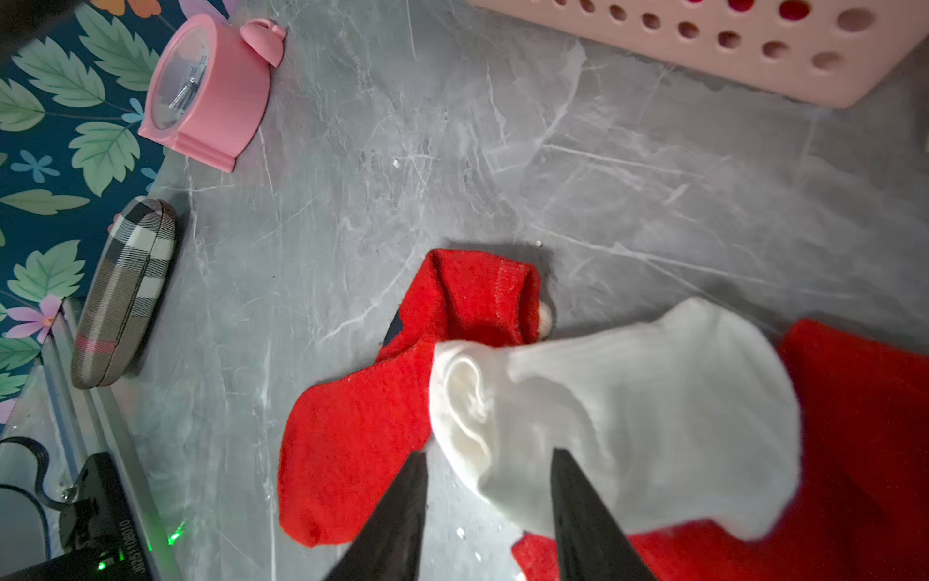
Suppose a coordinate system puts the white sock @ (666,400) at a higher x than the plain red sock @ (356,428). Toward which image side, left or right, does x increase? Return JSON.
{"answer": "right"}
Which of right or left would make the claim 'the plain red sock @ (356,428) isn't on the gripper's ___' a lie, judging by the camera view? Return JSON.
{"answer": "left"}
